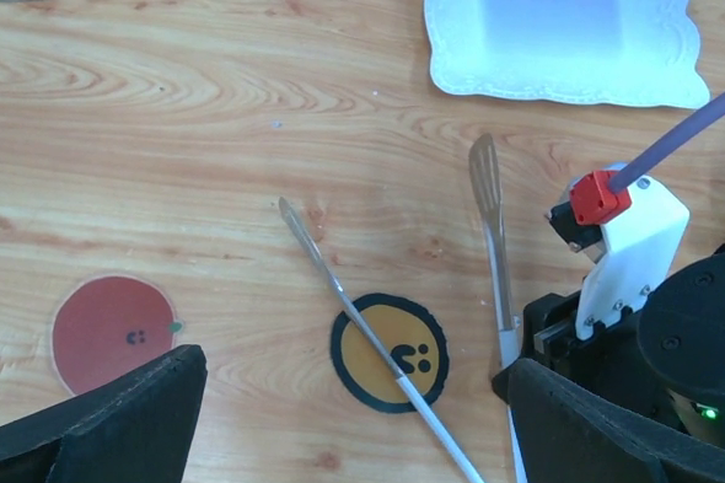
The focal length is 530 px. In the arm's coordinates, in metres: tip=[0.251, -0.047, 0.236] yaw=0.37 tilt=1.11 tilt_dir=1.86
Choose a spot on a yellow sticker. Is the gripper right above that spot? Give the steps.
Yellow sticker: pixel (364, 364)
Going straight down, the gripper lands at: (302, 400)
Error right in the image ≈ 0.042 m
Error up in the image ≈ 0.026 m
Image right, in the arm's axes = (cos(yaw), sin(yaw)) = (cos(0.37), sin(0.37)) = (0.932, 0.362)
Image up, in the arm's axes = (-sin(yaw), cos(yaw)) = (-0.362, 0.932)
Move = error right × image right + error up × image up = 0.042 × (0.932, 0.362) + 0.026 × (-0.362, 0.932) = (0.030, 0.039) m
Target = tip + move = (0.251, -0.047) + (0.030, 0.039) = (0.281, -0.008) m
Distance to move = √(0.030² + 0.039²) = 0.049 m
Lined up (within 0.02 m)? 0.049 ≥ 0.02, so no
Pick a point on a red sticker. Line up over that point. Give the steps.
Red sticker: pixel (112, 333)
Going straight down, the gripper lands at: (302, 400)
Error right in the image ≈ -0.130 m
Error up in the image ≈ 0.039 m
Image right, in the arm's axes = (cos(yaw), sin(yaw)) = (cos(0.37), sin(0.37)) = (0.932, 0.362)
Image up, in the arm's axes = (-sin(yaw), cos(yaw)) = (-0.362, 0.932)
Move = error right × image right + error up × image up = -0.130 × (0.932, 0.362) + 0.039 × (-0.362, 0.932) = (-0.135, -0.011) m
Target = tip + move = (0.251, -0.047) + (-0.135, -0.011) = (0.116, -0.058) m
Distance to move = √((-0.135)² + (-0.011)²) = 0.135 m
Lined up before moving (within 0.02 m)? 0.135 ≥ 0.02, so no
